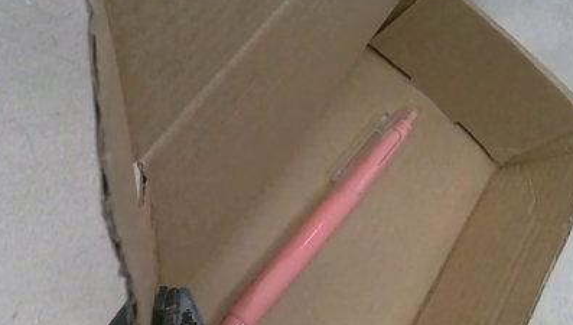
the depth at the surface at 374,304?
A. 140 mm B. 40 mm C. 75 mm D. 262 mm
D
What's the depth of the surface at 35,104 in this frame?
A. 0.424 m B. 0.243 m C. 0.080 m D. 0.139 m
B
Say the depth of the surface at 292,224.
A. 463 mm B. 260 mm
B
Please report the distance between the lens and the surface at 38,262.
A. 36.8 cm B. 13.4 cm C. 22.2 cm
C
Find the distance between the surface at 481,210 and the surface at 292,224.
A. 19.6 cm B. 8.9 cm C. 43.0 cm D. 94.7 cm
B
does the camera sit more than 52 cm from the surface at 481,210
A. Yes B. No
B
